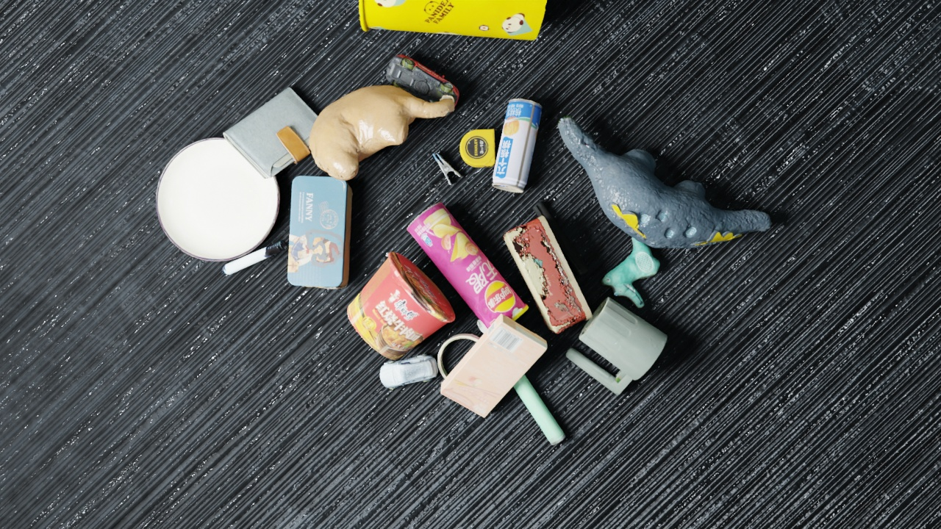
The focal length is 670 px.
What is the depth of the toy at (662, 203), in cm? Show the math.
Edge pixels: (558, 121), (768, 229)
True size: about 35.4 cm
Apparent size = sqrt((768 - 558)^2 + (229 - 121)^2) = 236 px
Depth = focal length * true size / apparent size = 670 * 35.4 / 236 = 100.5 cm
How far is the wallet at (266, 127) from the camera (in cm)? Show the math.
Edge pixels: (243, 157), (312, 109)
True size: about 12.7 cm
Apparent size = sqrt((312 - 243)^2 + (157 - 109)^2) = 84 px
Depth = focal length * true size / apparent size = 670 * 12.7 / 84 = 101.3 cm
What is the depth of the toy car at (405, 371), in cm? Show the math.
Edge pixels: (379, 377), (437, 364)
True size: about 9.2 cm
Apparent size = sqrt((437 - 379)^2 + (377 - 364)^2) = 59 px
Depth = focal length * true size / apparent size = 670 * 9.2 / 59 = 104.5 cm
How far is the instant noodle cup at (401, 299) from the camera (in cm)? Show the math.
Edge pixels: (387, 253), (454, 320)
True size: about 14.0 cm
Apparent size = sqrt((454 - 387)^2 + (320 - 253)^2) = 95 px
Depth = focal length * true size / apparent size = 670 * 14.0 / 95 = 98.7 cm
